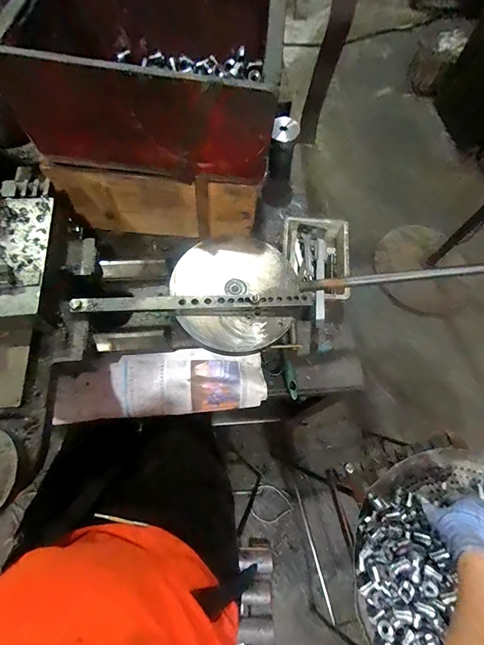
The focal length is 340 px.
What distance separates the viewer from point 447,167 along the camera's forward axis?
6.080 feet

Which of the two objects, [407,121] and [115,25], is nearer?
[115,25]

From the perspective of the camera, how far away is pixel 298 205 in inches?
29.35

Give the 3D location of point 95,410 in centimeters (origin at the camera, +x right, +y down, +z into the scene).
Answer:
(-24.2, 14.7, 55.7)

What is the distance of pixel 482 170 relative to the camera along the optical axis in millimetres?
1727

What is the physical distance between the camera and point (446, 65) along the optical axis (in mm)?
2115

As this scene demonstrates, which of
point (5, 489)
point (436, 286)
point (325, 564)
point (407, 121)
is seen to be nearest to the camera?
point (5, 489)

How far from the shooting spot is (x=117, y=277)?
1.727 feet

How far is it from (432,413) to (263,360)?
3.570ft

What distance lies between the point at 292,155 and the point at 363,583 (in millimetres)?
810

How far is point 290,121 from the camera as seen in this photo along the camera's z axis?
2.197 ft

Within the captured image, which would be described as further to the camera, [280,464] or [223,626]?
[280,464]

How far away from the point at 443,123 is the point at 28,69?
206.4cm

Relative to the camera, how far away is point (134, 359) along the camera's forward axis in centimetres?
55.6

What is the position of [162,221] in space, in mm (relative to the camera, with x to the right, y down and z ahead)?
(-152, -195, 645)

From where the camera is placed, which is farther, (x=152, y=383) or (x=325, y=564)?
(x=325, y=564)

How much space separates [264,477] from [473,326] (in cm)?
95.6

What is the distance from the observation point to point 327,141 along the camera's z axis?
203.5 centimetres

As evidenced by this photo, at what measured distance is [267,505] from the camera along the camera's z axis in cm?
114.1

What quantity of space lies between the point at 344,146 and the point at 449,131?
1.804 feet

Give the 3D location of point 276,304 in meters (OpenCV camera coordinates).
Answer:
(0.049, -0.025, 0.479)

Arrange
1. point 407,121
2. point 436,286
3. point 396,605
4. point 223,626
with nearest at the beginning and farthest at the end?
point 223,626
point 396,605
point 436,286
point 407,121

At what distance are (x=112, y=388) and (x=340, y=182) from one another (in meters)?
2.060
